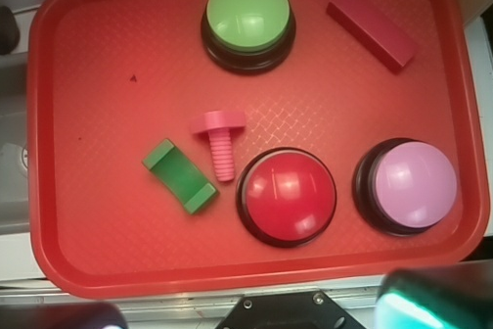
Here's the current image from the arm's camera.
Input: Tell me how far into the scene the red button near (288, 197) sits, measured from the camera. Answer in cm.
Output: The camera is 26.0 centimeters from the red button near (288, 197).
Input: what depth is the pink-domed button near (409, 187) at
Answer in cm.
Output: Roughly 25.9 centimeters from the viewpoint.
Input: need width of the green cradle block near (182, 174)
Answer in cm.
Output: 3.2 centimeters wide.
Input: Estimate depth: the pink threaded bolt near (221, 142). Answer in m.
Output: The pink threaded bolt near (221, 142) sits about 0.278 meters away.
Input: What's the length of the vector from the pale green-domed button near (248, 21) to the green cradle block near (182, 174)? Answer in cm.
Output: Looks like 14.5 centimeters.
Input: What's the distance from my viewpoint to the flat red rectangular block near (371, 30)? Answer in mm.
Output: Depth: 295 millimeters.
